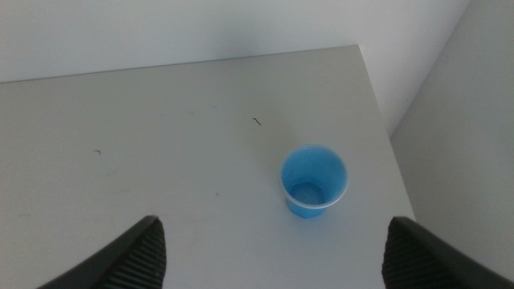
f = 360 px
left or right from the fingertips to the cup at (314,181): right
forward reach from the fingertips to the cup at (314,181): 0.299m
